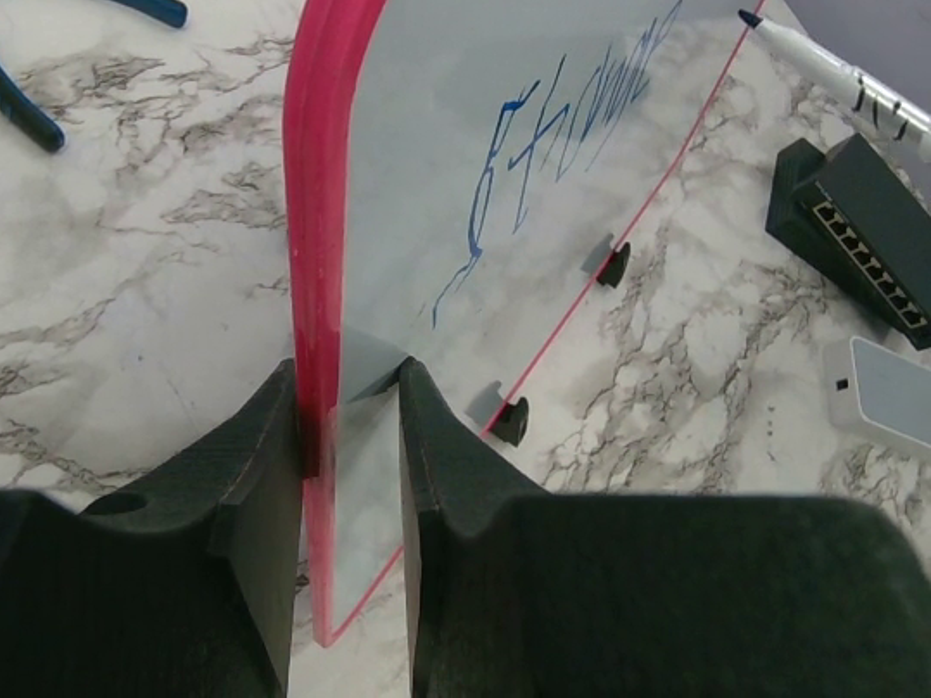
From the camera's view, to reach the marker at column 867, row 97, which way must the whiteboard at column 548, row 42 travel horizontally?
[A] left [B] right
[B]
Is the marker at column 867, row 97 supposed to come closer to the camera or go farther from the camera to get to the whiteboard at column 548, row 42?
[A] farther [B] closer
[B]
